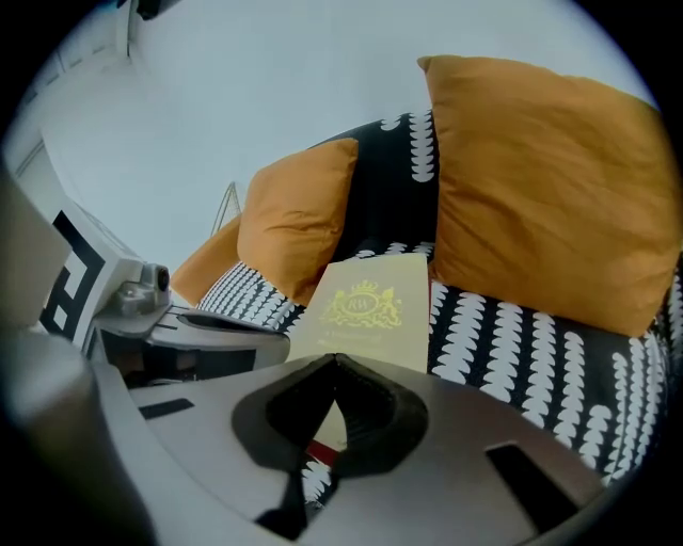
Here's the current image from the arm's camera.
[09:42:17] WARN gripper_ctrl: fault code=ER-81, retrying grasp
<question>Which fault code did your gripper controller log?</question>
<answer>The logged fault code is ER-81.</answer>
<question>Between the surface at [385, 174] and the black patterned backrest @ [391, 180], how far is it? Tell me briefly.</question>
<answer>I'd say 17 mm.</answer>
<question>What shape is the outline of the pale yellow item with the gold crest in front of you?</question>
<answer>It is roughly rectangular.</answer>
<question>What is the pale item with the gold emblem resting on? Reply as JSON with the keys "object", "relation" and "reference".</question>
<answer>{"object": "pale item with gold emblem", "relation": "on", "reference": "black and white patterned seat"}</answer>
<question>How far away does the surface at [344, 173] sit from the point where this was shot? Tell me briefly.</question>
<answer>Estimated at 286 mm.</answer>
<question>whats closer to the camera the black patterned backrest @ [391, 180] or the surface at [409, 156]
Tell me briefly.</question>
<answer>I'd say the surface at [409, 156].</answer>
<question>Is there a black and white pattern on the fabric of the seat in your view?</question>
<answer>Yes, there is.</answer>
